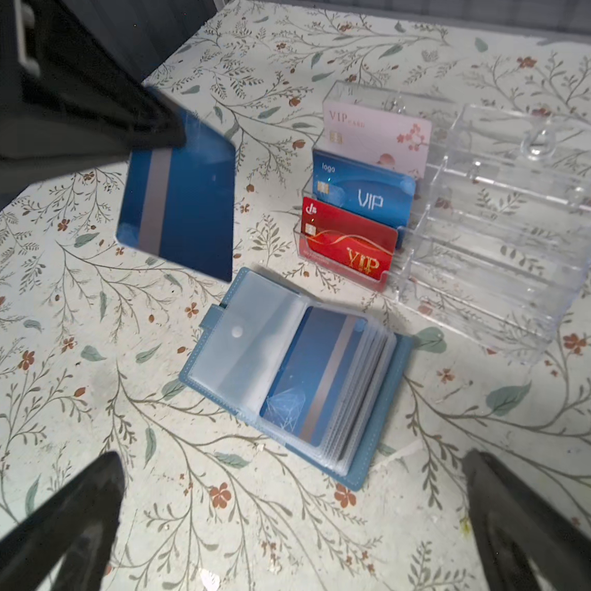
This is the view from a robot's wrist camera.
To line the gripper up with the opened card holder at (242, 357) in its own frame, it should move 1.5 inches left and 3.5 inches down.
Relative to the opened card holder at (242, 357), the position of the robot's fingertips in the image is lower.
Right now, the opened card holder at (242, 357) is 7.1 inches from the gripper tips.
